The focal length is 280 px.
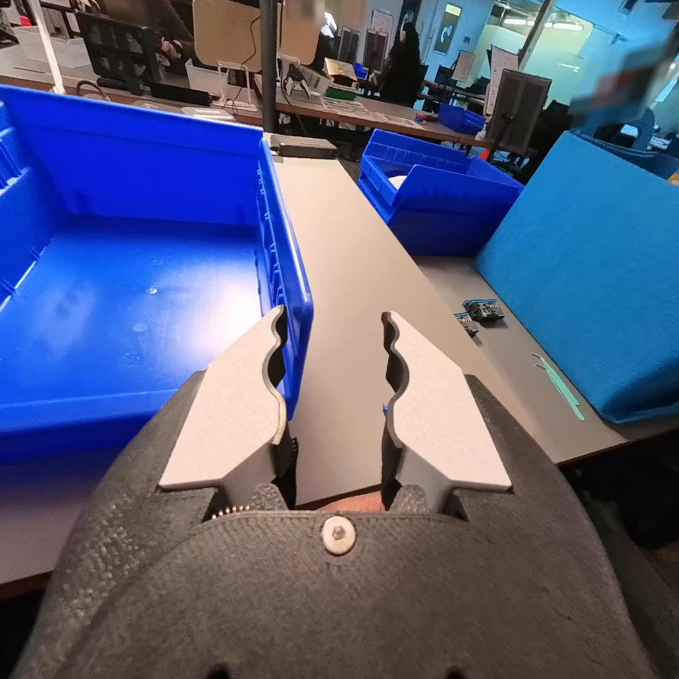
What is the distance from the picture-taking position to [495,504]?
0.060 meters

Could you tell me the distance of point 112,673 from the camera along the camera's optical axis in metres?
0.037

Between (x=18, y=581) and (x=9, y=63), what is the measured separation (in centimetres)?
222.1

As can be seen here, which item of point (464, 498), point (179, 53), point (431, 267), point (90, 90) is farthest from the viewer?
point (179, 53)

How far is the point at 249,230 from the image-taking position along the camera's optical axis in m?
0.339

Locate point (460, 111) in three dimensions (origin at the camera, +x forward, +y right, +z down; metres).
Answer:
(1.870, 0.797, -1.494)

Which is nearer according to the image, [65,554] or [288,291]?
[65,554]

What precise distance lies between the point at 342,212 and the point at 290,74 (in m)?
1.786

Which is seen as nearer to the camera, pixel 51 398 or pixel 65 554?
pixel 65 554

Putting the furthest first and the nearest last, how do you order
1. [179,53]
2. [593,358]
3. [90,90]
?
[179,53] → [90,90] → [593,358]

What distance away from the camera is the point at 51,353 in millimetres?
192

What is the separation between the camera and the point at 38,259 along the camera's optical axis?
0.243 meters

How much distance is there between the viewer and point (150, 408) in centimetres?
13.0

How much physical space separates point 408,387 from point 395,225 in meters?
0.536

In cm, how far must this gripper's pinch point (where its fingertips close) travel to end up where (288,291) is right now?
2.9

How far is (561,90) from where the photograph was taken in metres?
4.731

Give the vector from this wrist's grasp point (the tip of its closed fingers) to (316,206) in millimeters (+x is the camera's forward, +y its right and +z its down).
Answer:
(281, -33, -188)

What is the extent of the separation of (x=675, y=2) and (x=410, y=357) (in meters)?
7.812

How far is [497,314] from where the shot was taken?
51.5 cm

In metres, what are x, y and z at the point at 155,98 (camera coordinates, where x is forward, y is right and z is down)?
(1.359, -0.880, -1.152)

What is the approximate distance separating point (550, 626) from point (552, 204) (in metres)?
0.593

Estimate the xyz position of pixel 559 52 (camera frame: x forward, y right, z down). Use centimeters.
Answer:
(472.0, 365.3, -474.9)

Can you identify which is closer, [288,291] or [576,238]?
[288,291]

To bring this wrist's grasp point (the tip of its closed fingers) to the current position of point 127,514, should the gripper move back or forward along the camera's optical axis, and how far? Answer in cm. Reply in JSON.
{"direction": "back", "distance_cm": 9.7}

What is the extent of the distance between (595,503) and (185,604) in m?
1.580

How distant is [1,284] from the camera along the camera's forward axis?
0.683 feet

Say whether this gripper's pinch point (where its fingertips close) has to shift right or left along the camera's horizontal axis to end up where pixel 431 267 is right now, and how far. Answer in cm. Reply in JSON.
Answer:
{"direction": "right", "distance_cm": 20.1}
